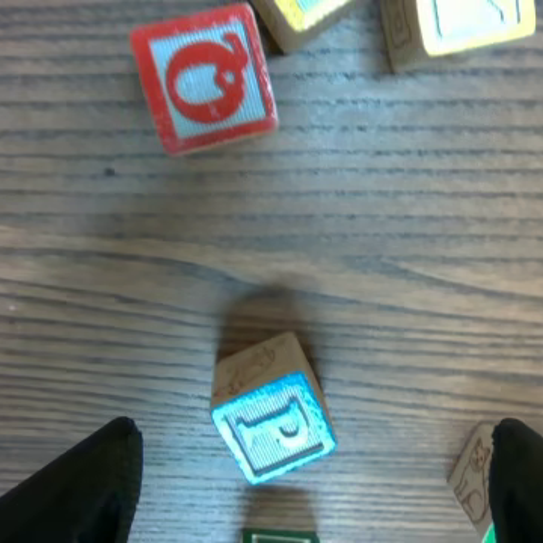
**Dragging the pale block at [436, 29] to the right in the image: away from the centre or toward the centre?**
Away from the centre

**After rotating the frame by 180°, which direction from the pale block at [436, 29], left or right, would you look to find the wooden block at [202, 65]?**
Right

